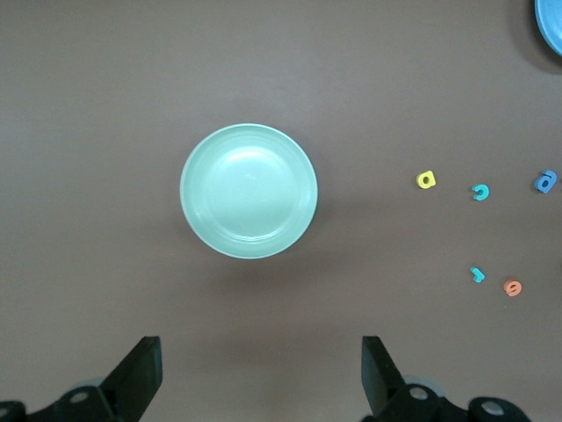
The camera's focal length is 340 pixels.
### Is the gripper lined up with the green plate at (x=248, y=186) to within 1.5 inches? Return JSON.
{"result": false}

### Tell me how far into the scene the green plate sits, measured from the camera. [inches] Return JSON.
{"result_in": 20.0}

